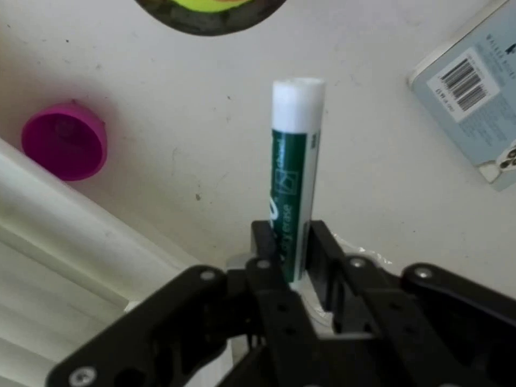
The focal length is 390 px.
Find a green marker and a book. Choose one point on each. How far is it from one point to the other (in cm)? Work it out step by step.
Green marker: pixel (289, 188), depth ≈ 14.7 cm
Book: pixel (464, 102), depth ≈ 31.0 cm
Gap in the image plane ≈ 18.1 cm
Depth gap = 31.0 - 14.7 = 16.3 cm
Straight-line distance = √(gap in the image plane² + depth gap²) = √(18.1² + 16.3²) = 24.4 cm
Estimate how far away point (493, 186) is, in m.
0.367
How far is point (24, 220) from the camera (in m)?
0.273
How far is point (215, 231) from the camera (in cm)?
39.3
